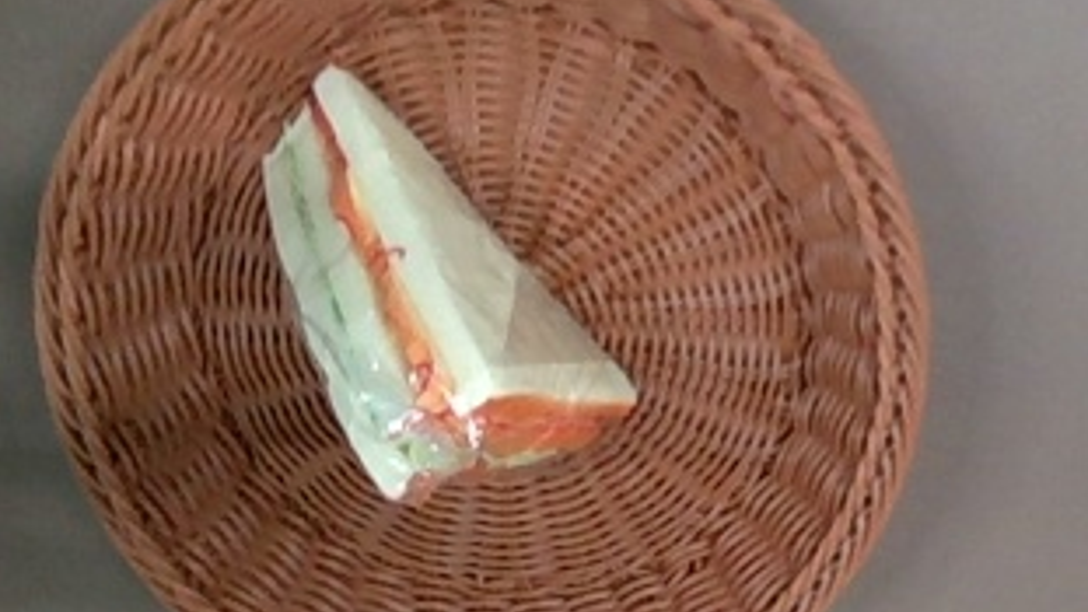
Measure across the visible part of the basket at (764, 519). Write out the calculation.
Real span ≈ 29.2 cm
Edge pixels: (36, 314), (925, 314)
Span in the image = 925 - 36 = 889 px
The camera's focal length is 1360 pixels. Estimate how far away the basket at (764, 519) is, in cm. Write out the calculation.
Depth = focal length × real span / span in the image = 1360 × 29.2 / 889 = 44.7 cm
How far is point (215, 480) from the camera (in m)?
0.49
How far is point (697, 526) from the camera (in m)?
0.50
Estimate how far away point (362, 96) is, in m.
0.43
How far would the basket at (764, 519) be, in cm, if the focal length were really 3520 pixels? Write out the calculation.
Depth = focal length × real span / span in the image = 3520 × 29.2 / 889 = 115.6 cm
